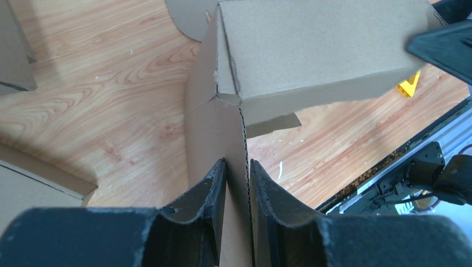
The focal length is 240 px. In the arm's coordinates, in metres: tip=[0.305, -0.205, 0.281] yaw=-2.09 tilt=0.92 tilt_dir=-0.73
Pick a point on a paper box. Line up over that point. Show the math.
Paper box: at (297, 55)
Going straight down, the gripper lands at: (194, 145)
Gap right in the picture ≈ 0.042 m
Gap up in the picture ≈ 0.074 m
Picture right, in the arm's axes = (cos(yaw), sin(yaw)) = (cos(-2.09), sin(-2.09)) = (-0.496, -0.868)
Picture up, in the arm's axes = (-sin(yaw), cos(yaw)) = (0.868, -0.496)
Move = gap right × picture right + gap up × picture up = 0.042 × (-0.496, -0.868) + 0.074 × (0.868, -0.496) = (0.043, -0.073) m
Goal = tip + move = (0.305, -0.205) + (0.043, -0.073) = (0.348, -0.278) m
Length of the move = √(0.043² + (-0.073)²) = 0.085 m
Lined up before moving (within 0.02 m)? 0.085 ≥ 0.02, so no
